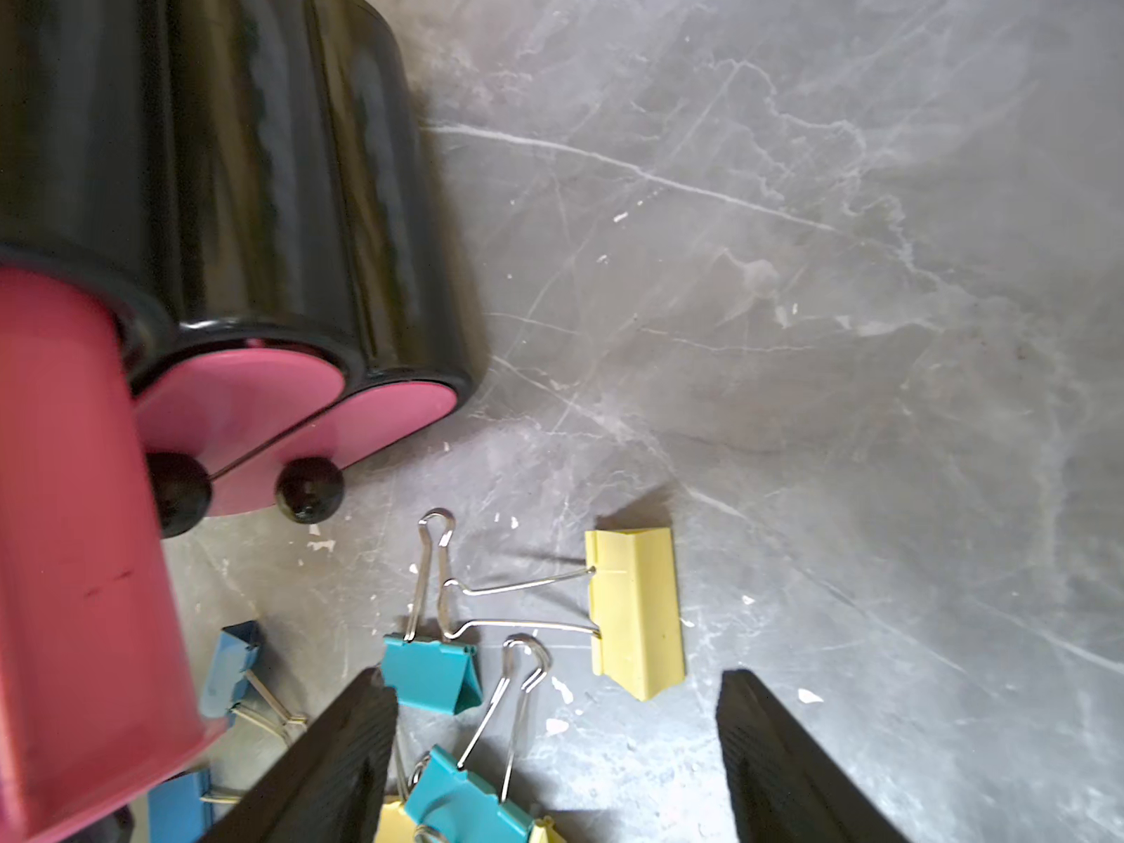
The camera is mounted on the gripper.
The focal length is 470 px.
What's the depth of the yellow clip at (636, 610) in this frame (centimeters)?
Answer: about 16.7 centimeters
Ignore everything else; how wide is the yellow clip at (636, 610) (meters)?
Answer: about 0.034 meters
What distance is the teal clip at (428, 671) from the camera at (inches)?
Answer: about 8.3 inches
